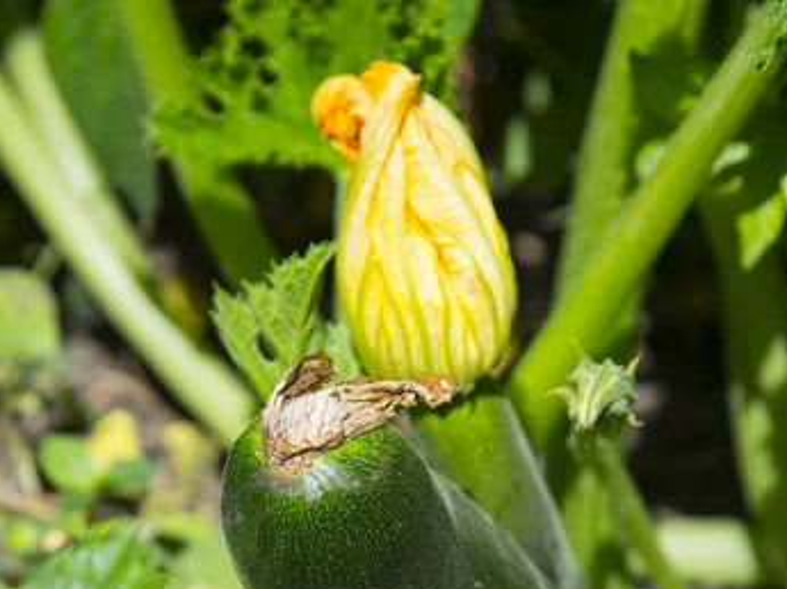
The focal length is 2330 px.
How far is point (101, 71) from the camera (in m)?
0.855
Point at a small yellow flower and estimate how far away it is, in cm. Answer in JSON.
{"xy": [416, 231], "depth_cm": 60.9}
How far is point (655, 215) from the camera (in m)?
0.665
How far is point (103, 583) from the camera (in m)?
0.582
